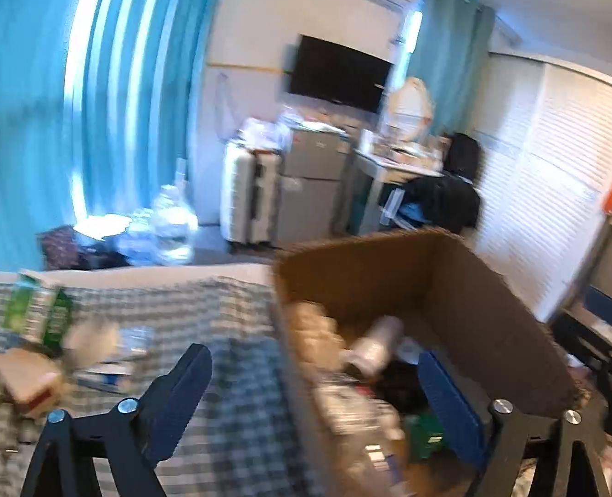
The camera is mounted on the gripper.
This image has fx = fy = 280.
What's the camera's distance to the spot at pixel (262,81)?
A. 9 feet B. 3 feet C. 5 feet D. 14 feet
C. 5 feet
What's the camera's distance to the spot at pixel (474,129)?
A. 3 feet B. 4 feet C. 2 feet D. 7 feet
D. 7 feet
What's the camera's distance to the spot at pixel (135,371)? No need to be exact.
1 foot.
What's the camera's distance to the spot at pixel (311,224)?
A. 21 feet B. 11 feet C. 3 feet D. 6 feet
D. 6 feet
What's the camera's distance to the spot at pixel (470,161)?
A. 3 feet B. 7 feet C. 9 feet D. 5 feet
B. 7 feet
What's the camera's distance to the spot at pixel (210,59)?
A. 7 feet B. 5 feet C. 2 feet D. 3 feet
B. 5 feet
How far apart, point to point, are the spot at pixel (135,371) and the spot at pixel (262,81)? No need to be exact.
6 feet.
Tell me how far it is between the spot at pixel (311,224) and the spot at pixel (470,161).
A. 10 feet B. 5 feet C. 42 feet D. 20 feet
B. 5 feet
